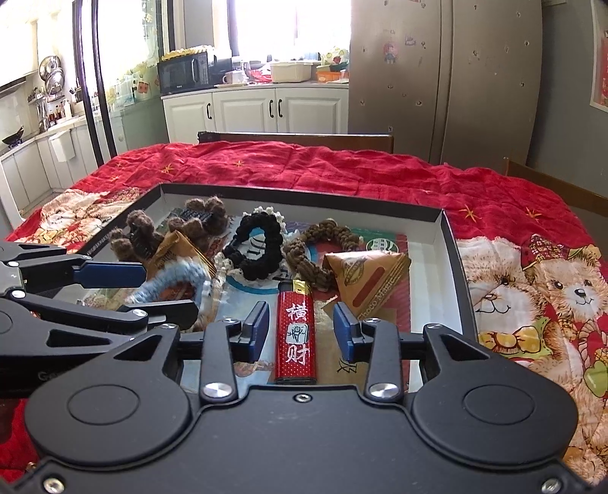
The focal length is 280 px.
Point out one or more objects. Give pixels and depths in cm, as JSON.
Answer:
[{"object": "tray", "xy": [450, 242], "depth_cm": 20.9}, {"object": "red bear-print tablecloth", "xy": [532, 303], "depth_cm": 18.6}, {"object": "red lighter", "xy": [296, 334], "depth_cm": 16.7}]

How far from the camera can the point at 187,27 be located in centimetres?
167.5

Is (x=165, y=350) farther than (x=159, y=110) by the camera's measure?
No

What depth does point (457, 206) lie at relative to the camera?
0.312 meters

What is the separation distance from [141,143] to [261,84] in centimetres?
105.6

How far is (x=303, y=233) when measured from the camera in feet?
0.824

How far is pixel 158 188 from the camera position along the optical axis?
30.9 cm

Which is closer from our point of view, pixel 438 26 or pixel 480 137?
pixel 438 26

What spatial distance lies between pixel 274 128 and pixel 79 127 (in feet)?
6.154

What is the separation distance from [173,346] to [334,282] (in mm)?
147

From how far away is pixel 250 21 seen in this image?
1.669 m

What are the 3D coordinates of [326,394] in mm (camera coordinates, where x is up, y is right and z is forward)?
(-34, 5, 56)

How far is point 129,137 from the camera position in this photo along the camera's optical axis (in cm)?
172.3

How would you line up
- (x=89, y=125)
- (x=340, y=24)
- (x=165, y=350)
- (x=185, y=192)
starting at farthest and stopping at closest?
(x=340, y=24) > (x=89, y=125) > (x=185, y=192) > (x=165, y=350)

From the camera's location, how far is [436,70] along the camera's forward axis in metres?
0.946

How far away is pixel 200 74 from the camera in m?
1.562

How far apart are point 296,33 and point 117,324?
218.9cm

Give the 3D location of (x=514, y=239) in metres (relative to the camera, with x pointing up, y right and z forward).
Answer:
(0.000, 0.241, 0.256)
